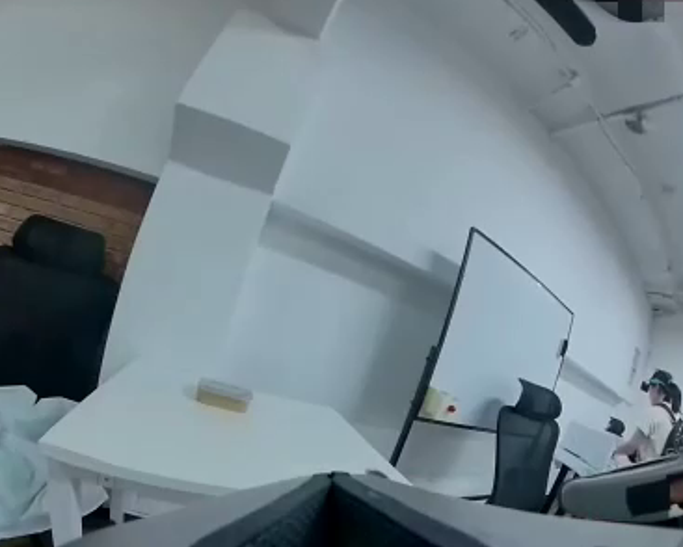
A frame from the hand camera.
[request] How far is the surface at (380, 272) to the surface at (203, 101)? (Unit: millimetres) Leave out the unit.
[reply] 1024
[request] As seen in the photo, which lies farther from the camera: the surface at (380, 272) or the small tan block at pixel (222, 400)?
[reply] surface at (380, 272)
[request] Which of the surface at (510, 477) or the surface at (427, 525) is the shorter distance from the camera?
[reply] surface at (427, 525)
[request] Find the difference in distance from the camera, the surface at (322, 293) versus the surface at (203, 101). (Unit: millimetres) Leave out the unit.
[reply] 452
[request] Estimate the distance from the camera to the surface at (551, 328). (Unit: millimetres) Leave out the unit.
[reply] 1528
